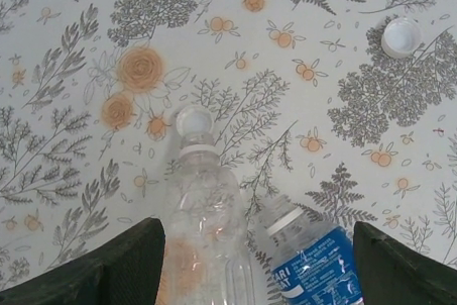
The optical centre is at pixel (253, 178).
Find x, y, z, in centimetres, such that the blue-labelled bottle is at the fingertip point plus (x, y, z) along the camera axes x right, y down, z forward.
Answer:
(4.0, 4.8, 11.3)
